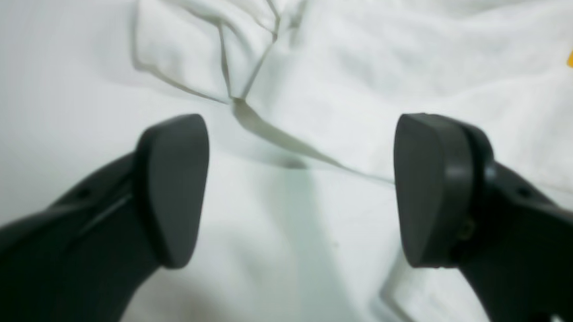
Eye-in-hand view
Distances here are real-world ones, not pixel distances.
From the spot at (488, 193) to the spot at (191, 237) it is 7.9 centimetres.
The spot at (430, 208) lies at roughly 8.3 centimetres from the camera.
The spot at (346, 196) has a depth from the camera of 17.8 centimetres.
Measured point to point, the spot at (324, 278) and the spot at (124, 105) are 15.9 centimetres apart.
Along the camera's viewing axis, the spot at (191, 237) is 10.6 centimetres out.
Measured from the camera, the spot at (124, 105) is 22.7 centimetres away.
